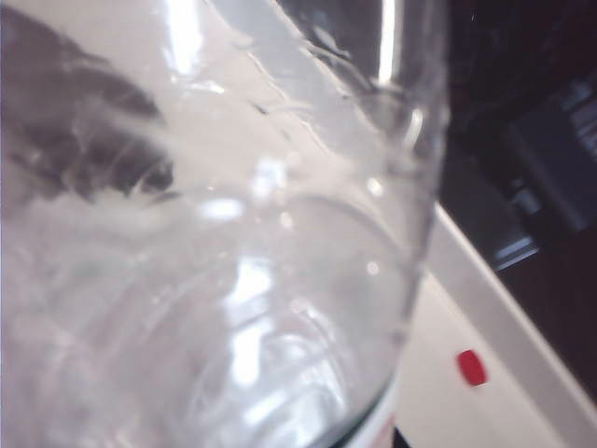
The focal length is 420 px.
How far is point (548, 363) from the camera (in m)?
0.482
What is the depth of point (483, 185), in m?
0.504
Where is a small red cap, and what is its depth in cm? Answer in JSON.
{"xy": [473, 372], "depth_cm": 42.0}
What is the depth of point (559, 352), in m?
0.495
